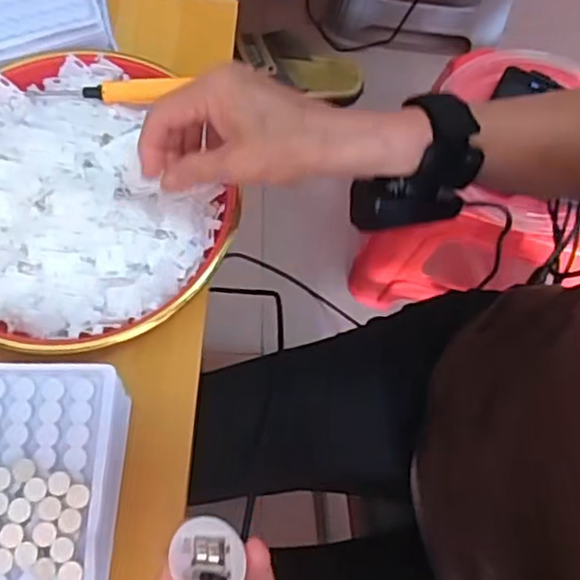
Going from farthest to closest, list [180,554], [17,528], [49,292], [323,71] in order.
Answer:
1. [323,71]
2. [49,292]
3. [17,528]
4. [180,554]

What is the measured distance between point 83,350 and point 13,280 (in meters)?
0.06

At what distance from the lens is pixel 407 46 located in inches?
42.91

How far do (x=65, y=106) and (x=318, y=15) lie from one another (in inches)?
28.73

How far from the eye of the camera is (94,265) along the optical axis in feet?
1.32

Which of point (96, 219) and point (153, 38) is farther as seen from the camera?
point (153, 38)

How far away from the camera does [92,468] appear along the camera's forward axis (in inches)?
13.09

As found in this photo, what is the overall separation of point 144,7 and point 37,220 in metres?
0.24

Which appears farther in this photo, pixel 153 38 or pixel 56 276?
pixel 153 38

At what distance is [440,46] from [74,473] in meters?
0.98

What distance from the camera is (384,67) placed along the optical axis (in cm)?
106.8

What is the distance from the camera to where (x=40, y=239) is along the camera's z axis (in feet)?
1.30

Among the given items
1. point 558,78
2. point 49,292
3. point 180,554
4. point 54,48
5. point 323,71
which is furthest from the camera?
point 323,71

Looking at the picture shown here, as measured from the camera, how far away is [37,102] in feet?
1.47

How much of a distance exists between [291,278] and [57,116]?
0.56 metres

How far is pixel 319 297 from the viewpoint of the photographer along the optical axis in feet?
3.12

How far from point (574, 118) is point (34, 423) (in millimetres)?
337

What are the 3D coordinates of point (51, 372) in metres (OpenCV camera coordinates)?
(-0.126, 0.043, 0.343)

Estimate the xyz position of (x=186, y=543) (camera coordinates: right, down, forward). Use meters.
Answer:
(-0.042, 0.103, 0.271)

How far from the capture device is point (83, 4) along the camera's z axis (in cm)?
46.8

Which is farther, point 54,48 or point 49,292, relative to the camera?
point 54,48

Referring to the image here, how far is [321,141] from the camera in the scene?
0.35 meters

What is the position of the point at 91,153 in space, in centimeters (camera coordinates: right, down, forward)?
(-13.3, -9.2, 42.9)
